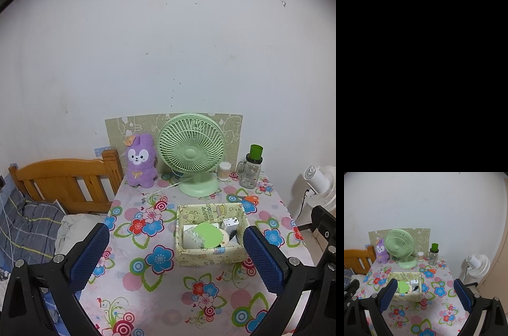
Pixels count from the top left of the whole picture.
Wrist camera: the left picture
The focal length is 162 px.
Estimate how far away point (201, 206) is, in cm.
46.3
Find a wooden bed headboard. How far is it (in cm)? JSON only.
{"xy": [68, 178], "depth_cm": 77.2}
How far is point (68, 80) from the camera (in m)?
0.50
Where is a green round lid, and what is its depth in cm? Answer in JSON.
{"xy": [207, 234], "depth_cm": 43.2}
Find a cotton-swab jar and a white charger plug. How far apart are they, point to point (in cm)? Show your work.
Cotton-swab jar: pixel (224, 171), depth ~ 68.2 cm
White charger plug: pixel (231, 222), depth ~ 44.3 cm
Offset across the image ~ 17.0 cm
Depth offset = 68.2 - 44.3 = 23.9 cm
Total distance = sqrt(offset across the image**2 + depth offset**2) = sqrt(17.0**2 + 23.9**2) = 29.3 cm
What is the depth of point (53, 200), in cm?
87.4
